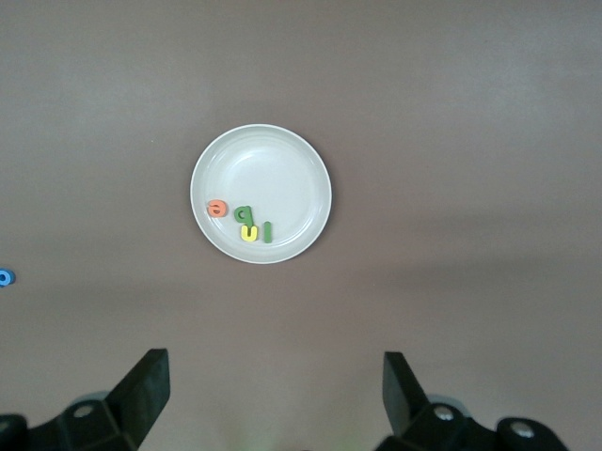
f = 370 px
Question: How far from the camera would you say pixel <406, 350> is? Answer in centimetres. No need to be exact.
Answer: I'd estimate 59 centimeters.

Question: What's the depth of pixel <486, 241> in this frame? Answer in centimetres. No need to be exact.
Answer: Roughly 55 centimeters.

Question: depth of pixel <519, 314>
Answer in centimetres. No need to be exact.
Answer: That's 57 centimeters.

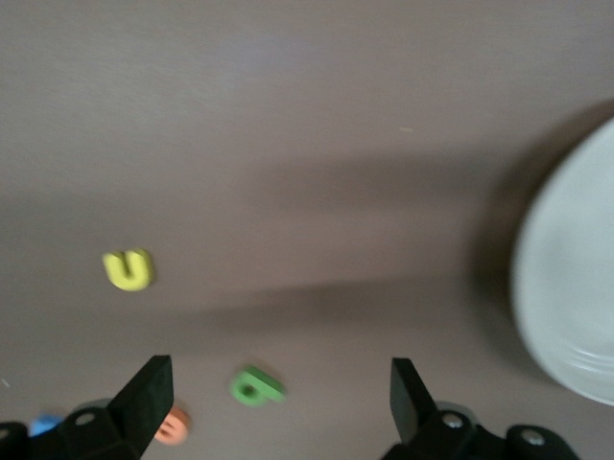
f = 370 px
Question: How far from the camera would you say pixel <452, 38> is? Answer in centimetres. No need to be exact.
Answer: I'd estimate 20 centimeters.

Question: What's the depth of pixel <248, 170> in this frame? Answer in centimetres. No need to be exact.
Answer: Roughly 22 centimeters.

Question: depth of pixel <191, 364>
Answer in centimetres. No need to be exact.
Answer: That's 26 centimeters.

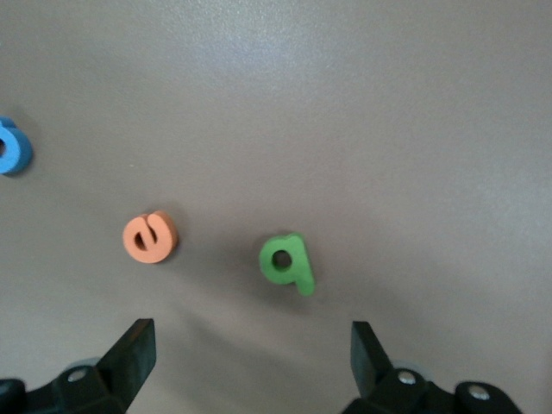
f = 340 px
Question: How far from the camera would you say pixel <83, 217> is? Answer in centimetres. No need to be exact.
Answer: I'd estimate 18 centimeters.

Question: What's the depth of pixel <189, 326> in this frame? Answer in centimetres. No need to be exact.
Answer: Roughly 19 centimeters.

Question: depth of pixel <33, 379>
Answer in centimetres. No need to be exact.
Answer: That's 20 centimeters.

